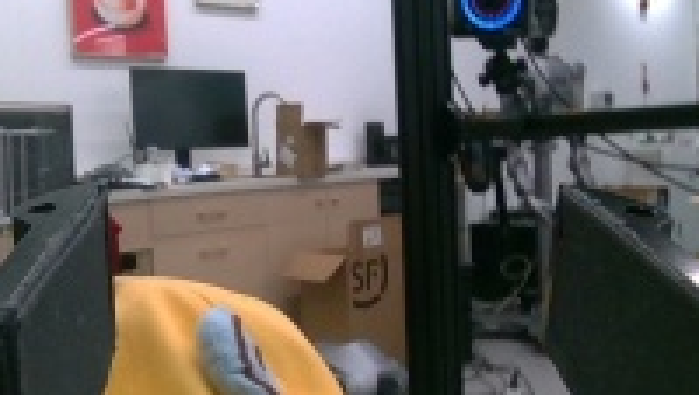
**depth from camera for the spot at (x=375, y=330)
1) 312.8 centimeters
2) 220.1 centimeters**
1

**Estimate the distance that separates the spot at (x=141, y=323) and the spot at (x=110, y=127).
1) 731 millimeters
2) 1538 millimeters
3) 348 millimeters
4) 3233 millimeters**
4

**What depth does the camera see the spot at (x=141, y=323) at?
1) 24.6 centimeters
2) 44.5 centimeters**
1

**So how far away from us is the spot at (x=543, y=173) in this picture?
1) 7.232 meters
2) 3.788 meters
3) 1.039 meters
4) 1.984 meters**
2

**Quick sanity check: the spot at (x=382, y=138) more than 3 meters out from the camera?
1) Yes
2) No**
1

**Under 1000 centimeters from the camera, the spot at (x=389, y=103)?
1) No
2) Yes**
2

